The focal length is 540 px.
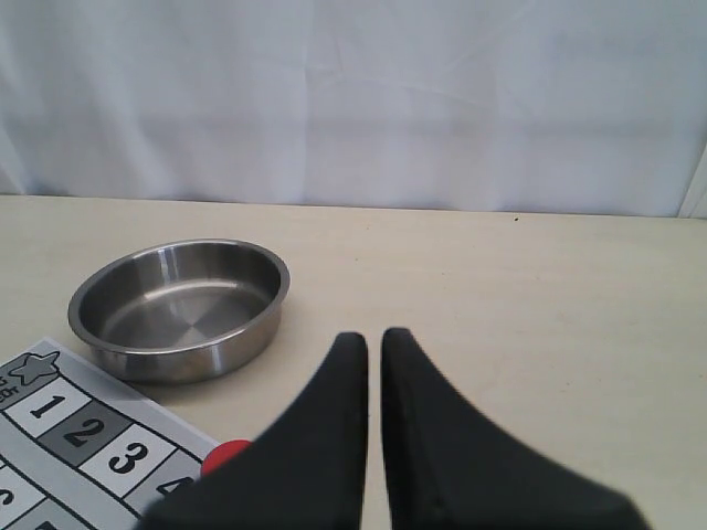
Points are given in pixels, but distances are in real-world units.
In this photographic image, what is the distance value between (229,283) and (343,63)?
294 millimetres

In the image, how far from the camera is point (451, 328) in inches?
19.22

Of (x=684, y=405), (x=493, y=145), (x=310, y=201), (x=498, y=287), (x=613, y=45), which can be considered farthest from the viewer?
(x=310, y=201)

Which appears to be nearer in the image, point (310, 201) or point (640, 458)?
point (640, 458)

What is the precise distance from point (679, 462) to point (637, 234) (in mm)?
361

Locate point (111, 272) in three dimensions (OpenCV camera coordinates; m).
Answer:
(-0.218, 0.025, 0.494)

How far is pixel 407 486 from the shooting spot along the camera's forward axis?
0.076 metres

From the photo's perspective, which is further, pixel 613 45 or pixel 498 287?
pixel 613 45

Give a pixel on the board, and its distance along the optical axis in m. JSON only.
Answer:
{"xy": [66, 424], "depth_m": 0.390}

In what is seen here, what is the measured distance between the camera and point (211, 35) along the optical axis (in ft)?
2.116

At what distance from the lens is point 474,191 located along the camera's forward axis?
710 millimetres

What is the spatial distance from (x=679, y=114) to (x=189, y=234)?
0.590m

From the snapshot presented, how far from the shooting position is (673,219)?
69.5cm

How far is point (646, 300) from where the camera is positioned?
526 millimetres

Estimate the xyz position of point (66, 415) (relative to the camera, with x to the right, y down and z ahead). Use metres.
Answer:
(-0.207, 0.124, 0.398)

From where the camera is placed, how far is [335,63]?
2.114 feet

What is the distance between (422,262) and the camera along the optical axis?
0.599 meters

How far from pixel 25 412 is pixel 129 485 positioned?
117 millimetres
